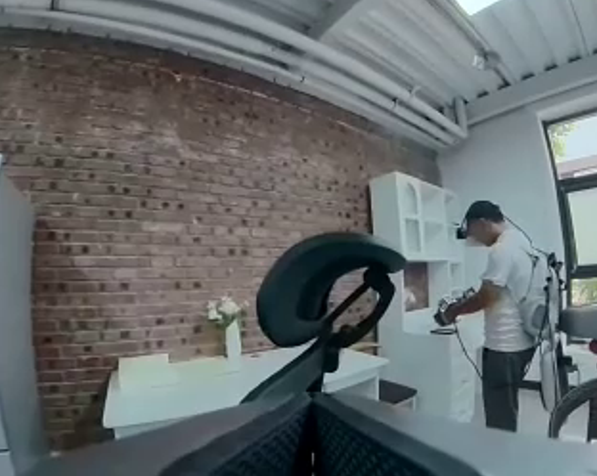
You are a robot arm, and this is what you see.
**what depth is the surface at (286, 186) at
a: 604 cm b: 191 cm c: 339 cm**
b: 191 cm

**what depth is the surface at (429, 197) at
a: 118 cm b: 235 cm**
b: 235 cm

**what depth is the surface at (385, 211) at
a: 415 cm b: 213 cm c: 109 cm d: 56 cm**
b: 213 cm

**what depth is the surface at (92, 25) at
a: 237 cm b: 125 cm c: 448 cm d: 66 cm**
b: 125 cm

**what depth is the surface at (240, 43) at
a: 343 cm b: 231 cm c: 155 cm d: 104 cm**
c: 155 cm

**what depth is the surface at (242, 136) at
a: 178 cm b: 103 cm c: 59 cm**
a: 178 cm

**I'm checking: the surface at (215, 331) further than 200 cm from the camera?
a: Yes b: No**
b: No

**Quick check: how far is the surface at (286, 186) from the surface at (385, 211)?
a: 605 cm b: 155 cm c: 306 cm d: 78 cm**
d: 78 cm

